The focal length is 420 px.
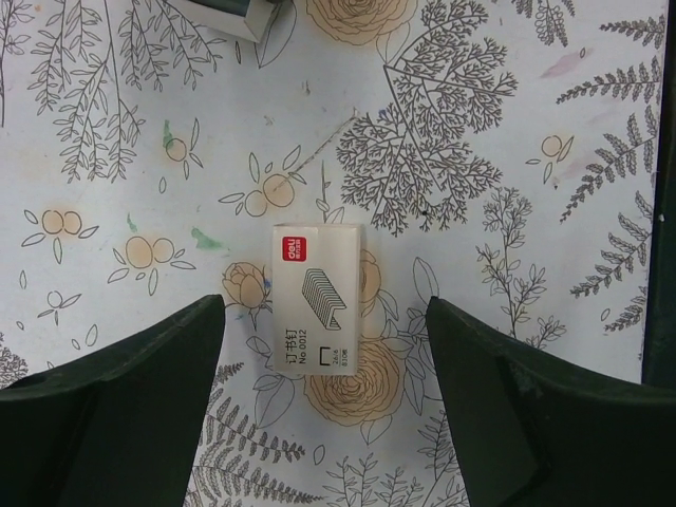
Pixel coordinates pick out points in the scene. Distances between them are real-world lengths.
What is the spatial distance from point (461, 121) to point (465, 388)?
9.5 centimetres

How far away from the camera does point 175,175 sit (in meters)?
0.158

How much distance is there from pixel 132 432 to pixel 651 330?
7.13 inches

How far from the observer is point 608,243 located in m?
0.154

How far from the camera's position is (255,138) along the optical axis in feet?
0.508

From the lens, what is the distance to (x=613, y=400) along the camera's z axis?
56 mm

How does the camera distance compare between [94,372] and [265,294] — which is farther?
[265,294]

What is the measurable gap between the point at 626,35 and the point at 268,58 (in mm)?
127

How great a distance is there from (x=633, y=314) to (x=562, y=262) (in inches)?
1.37

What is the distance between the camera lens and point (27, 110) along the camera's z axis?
0.157 meters

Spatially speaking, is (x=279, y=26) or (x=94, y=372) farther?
(x=279, y=26)

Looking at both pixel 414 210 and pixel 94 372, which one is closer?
pixel 94 372

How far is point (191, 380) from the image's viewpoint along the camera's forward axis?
0.115m

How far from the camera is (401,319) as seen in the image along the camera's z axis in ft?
0.532

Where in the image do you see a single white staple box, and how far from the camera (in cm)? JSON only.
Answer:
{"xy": [315, 317], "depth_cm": 14.7}

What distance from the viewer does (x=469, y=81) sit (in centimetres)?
14.9

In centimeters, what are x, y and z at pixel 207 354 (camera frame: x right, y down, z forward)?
(-3.8, 3.0, 13.0)

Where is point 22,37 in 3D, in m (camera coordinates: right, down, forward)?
(-0.115, -0.082, 0.154)
